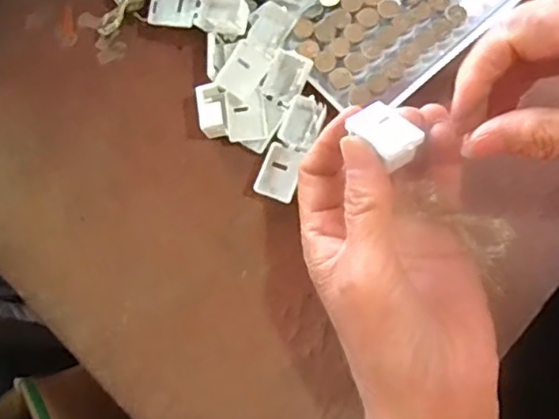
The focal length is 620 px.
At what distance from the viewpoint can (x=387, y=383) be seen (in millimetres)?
236

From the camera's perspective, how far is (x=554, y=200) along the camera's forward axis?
0.974ft

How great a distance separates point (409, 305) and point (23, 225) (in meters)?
0.202

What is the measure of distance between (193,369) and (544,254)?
0.174 meters

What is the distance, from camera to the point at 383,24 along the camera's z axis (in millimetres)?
324

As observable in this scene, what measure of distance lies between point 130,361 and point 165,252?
0.054 m

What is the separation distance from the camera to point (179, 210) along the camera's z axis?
317mm

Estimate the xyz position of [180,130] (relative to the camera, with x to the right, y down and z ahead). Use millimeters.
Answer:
(-53, -43, 331)

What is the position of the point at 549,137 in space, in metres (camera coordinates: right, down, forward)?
(0.101, -0.027, 0.229)

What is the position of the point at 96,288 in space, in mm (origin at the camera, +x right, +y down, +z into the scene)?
(-90, 38, 308)

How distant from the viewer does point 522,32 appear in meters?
0.218

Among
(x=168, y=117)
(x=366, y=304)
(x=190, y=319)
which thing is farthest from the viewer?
(x=168, y=117)

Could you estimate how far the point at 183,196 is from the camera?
0.319 metres

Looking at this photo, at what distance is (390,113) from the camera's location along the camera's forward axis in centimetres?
24.8

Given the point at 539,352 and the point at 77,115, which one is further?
the point at 539,352

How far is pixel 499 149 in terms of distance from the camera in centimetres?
23.7

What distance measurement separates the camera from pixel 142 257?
1.021 ft

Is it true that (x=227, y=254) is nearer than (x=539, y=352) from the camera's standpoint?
Yes

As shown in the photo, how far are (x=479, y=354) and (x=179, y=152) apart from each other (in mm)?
177

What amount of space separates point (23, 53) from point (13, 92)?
2.5cm

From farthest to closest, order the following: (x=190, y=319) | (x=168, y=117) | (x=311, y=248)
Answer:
(x=168, y=117) > (x=190, y=319) > (x=311, y=248)

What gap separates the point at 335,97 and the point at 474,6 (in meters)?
0.093
